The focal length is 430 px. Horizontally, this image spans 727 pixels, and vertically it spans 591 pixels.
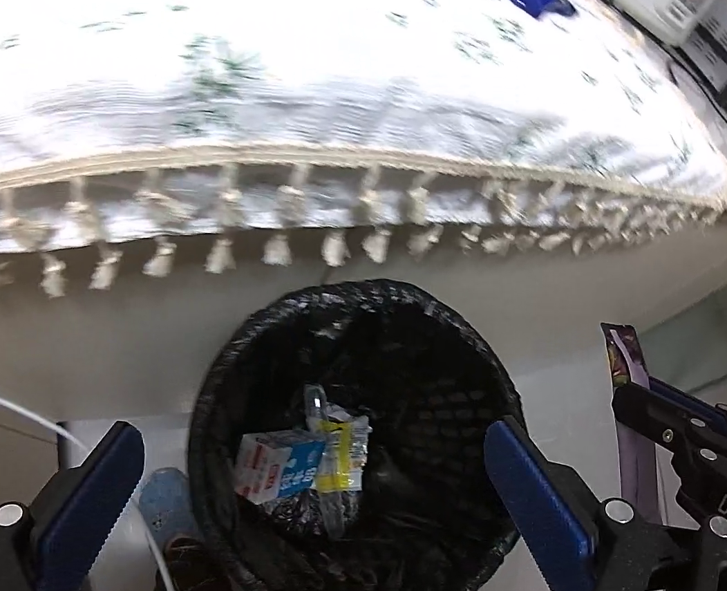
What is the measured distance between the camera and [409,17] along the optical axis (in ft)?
0.580

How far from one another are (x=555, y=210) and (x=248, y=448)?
343 mm

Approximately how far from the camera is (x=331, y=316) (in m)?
0.343

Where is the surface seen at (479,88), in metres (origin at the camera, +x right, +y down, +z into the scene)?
(0.051, -0.088, 0.162)

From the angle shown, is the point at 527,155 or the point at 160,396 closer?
the point at 527,155

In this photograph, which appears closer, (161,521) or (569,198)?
(569,198)

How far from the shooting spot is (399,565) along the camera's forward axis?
1.103 ft

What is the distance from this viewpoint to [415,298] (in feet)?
1.182

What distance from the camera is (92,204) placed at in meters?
0.146

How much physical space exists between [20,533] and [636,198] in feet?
1.162

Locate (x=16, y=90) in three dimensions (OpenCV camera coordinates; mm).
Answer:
(-119, -75, 99)

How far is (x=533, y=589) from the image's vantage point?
866mm

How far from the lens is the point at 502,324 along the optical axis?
24.27 inches

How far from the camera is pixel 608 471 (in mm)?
1099

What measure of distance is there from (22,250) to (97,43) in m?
0.099

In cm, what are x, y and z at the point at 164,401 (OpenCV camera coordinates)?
(-32.2, 17.3, 62.6)

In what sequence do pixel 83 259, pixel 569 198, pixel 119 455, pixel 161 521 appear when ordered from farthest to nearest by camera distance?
pixel 161 521, pixel 569 198, pixel 83 259, pixel 119 455

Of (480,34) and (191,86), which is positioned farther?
(480,34)

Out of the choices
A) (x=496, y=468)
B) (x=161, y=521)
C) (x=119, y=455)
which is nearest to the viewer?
(x=119, y=455)

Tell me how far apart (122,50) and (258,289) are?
0.755 feet

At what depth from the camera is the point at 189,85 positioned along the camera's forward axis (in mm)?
124

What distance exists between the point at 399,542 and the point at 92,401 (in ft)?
1.652

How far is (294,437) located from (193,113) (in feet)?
1.268
